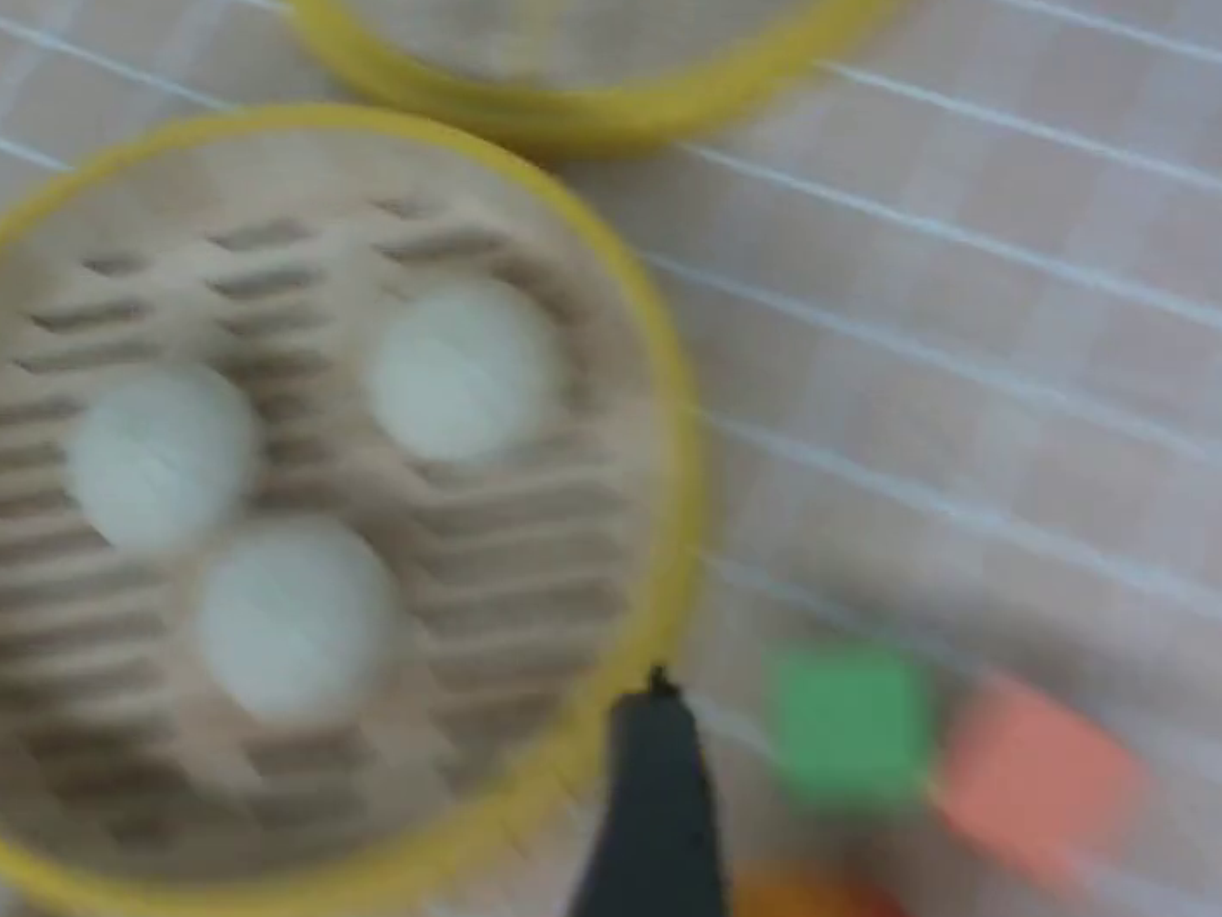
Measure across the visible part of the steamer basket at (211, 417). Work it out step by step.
Physical size: about 20.6 cm
Opposite edges: (78, 169), (458, 876)
Size in pixels = sqrt((458 - 78)^2 + (876 - 169)^2) = 803 px
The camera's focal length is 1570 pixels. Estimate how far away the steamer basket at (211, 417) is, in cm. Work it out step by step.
Depth = focal length * physical size / size in pixels = 1570 * 20.6 / 803 = 40.3 cm
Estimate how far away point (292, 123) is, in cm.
41.0
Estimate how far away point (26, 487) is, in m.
0.437
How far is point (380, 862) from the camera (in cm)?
35.5
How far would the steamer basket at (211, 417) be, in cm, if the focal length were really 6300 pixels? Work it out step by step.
Depth = focal length * physical size / size in pixels = 6300 * 20.6 / 803 = 161.6 cm
